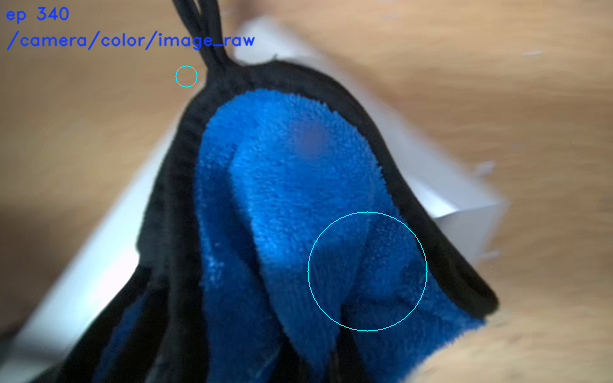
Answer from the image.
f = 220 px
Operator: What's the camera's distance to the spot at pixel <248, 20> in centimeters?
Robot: 11.8 centimeters
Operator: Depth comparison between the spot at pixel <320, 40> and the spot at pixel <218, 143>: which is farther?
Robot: The spot at pixel <320, 40>
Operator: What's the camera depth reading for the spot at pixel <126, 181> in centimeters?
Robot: 10.8 centimeters
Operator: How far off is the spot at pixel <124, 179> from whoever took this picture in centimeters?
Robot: 10.8 centimeters
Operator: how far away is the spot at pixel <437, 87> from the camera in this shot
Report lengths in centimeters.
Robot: 12.4 centimeters
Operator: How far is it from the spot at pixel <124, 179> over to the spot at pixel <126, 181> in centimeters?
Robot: 0.1 centimeters
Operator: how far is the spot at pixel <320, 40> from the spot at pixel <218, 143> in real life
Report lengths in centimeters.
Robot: 8.8 centimeters
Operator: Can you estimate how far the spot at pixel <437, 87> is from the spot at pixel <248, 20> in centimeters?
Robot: 11.2 centimeters
